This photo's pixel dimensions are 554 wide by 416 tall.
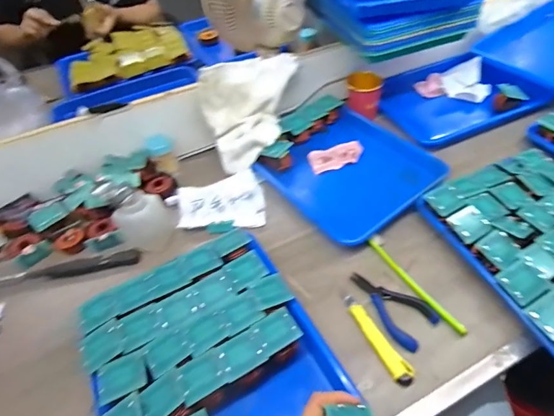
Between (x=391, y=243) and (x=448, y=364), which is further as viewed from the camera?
(x=391, y=243)

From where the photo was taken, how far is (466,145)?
706 millimetres

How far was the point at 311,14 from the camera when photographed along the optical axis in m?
0.89

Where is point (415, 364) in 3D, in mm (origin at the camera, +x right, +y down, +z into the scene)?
(167, 188, 428)

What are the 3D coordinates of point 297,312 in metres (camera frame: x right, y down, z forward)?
(0.026, 0.131, 0.459)

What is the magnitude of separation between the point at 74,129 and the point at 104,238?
22.5cm

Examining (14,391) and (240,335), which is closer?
(240,335)

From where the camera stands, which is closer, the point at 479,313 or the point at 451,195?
the point at 479,313

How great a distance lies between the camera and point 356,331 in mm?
465

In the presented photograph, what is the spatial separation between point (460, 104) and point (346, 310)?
58.1cm

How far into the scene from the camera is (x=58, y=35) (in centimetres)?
164.1

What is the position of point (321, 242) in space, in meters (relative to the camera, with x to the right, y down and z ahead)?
(0.072, 0.055, 0.584)

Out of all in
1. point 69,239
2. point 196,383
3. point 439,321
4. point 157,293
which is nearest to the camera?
point 196,383

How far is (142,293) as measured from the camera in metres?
0.50

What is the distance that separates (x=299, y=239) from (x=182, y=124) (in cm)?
48.1

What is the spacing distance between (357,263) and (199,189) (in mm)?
306

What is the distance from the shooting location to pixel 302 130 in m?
0.72

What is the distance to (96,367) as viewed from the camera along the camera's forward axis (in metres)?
0.44

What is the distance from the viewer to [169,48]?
1076mm

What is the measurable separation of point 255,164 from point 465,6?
483 millimetres

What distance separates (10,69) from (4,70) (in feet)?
0.04

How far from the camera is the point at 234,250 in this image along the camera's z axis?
52.5 centimetres

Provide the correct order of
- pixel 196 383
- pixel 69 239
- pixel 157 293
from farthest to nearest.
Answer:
pixel 69 239
pixel 157 293
pixel 196 383
